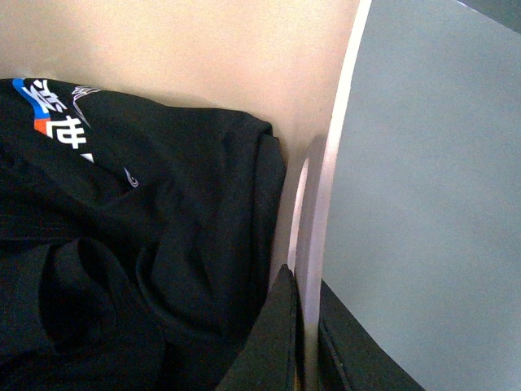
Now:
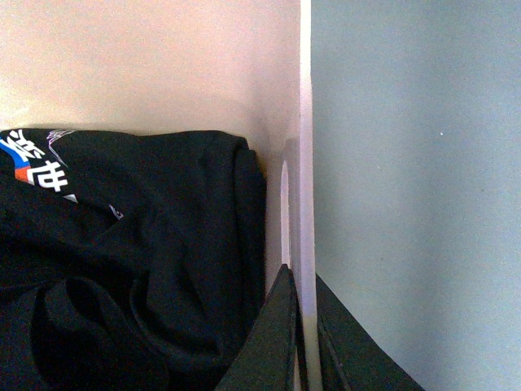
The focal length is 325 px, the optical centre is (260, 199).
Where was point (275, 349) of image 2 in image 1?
on the gripper
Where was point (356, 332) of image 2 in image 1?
on the gripper
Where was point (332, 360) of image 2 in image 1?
on the gripper
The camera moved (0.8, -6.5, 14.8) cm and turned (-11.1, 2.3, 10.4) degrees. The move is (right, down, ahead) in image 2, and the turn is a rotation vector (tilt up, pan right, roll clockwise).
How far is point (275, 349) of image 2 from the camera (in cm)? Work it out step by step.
Match in image 1: it moves with the camera, so can't triangulate
Depth by eye ≈ 6.6 cm
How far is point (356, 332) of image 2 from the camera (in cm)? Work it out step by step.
Match in image 1: it moves with the camera, so can't triangulate
Depth by eye ≈ 7.0 cm
